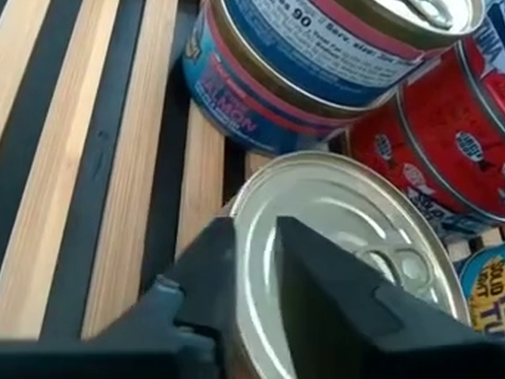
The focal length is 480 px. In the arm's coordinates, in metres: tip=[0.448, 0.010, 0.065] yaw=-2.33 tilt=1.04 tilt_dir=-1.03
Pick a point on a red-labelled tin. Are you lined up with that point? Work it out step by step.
Red-labelled tin: pixel (499, 183)
Going straight down, the gripper lands at: (152, 322)
Gap right in the image: about 0.112 m
Gap up in the image: about 0.048 m
Image right, in the arm's axes = (cos(yaw), sin(yaw)) = (cos(-2.33), sin(-2.33)) = (-0.688, -0.725)
Image up, in the arm's axes = (-sin(yaw), cos(yaw)) = (0.725, -0.688)
Move = gap right * image right + gap up * image up = 0.112 * (-0.688, -0.725) + 0.048 * (0.725, -0.688) = (-0.042, -0.114) m
Goal = tip + move = (0.448, 0.010) + (-0.042, -0.114) = (0.406, -0.104) m
Distance to move = sqrt((-0.042)^2 + (-0.114)^2) = 0.121 m
Lined up (within 0.02 m)? 0.121 >= 0.02, so no
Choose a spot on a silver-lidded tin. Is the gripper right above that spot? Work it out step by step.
Silver-lidded tin: pixel (312, 185)
Going straight down, the gripper lands at: (152, 322)
Gap right in the image: about 0.032 m
Gap up in the image: about 0.032 m
Image right, in the arm's axes = (cos(yaw), sin(yaw)) = (cos(-2.33), sin(-2.33)) = (-0.688, -0.725)
Image up, in the arm's axes = (-sin(yaw), cos(yaw)) = (0.725, -0.688)
Move = gap right * image right + gap up * image up = 0.032 * (-0.688, -0.725) + 0.032 * (0.725, -0.688) = (0.001, -0.045) m
Goal = tip + move = (0.448, 0.010) + (0.001, -0.045) = (0.449, -0.035) m
Distance to move = sqrt(0.001^2 + (-0.045)^2) = 0.045 m
Lined up (within 0.02 m)? 0.045 >= 0.02, so no
